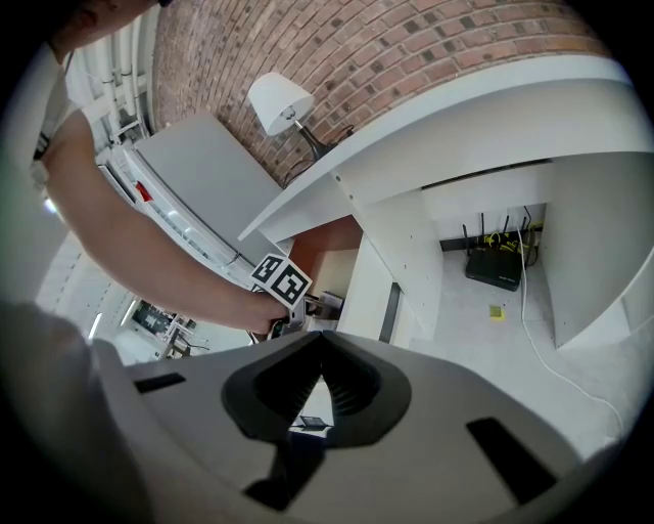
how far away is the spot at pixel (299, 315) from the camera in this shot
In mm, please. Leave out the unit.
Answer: 252
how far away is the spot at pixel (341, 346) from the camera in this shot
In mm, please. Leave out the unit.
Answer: 85
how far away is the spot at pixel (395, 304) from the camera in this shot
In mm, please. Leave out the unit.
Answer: 350
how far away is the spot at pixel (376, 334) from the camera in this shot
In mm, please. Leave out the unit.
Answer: 286
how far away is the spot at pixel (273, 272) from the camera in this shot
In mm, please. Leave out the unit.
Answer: 231
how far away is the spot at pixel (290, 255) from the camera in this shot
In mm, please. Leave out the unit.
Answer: 486
